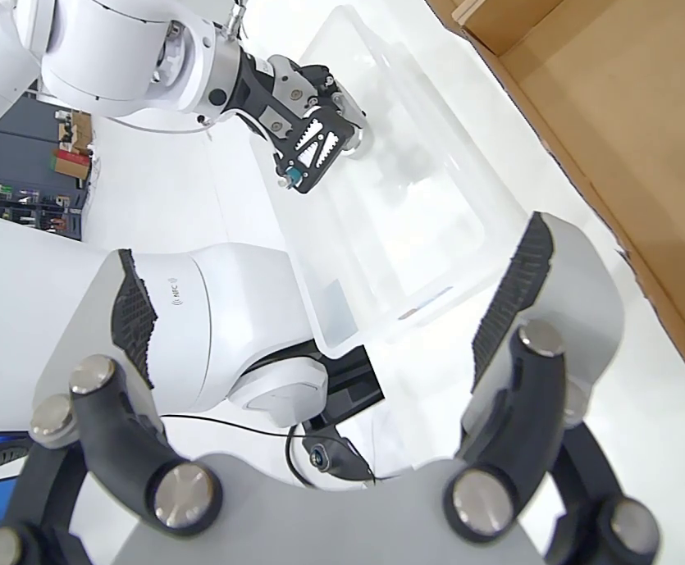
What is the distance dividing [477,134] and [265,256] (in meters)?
0.339

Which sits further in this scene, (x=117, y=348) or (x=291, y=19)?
(x=291, y=19)

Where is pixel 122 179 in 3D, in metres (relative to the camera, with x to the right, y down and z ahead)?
(-2.066, -0.944, 3.510)

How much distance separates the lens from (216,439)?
199.5 centimetres

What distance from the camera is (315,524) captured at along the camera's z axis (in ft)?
0.197

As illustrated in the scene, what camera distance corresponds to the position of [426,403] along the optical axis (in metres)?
0.409

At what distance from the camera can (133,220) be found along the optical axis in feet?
10.634

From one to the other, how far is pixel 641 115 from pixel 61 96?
43.1cm

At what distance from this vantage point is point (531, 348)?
7.4cm

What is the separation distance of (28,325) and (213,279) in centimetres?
20.0

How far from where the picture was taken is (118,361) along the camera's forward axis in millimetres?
84

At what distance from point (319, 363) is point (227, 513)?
57.7 centimetres

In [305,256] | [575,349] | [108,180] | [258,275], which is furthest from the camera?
[108,180]

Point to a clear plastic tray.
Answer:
(399, 238)

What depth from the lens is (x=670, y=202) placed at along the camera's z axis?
255 mm

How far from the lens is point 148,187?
300.2 cm

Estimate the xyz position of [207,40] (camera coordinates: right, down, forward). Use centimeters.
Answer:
(-10.8, -18.7, 28.1)

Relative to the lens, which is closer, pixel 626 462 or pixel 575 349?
pixel 575 349
